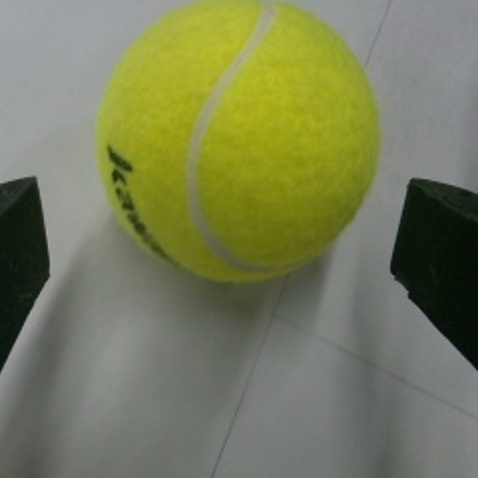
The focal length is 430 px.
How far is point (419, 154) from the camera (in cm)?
16.3
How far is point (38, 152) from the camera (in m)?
0.14
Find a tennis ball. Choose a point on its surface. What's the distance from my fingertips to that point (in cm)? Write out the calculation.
Where the fingertips would meet: at (212, 220), depth ≈ 10.8 cm
Tennis ball: at (238, 136), depth ≈ 7.7 cm
Ahead = object depth − fingertip depth = 7.7 − 10.8 = -3.1 cm
Right of the fingertips ≈ 0.3 cm
Down from the fingertips ≈ -1.4 cm
Total distance = √(ahead² + right² + down²) = √((-3.1)² + 0.3² + (-1.4)²) = 3.4 cm
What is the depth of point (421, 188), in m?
0.09
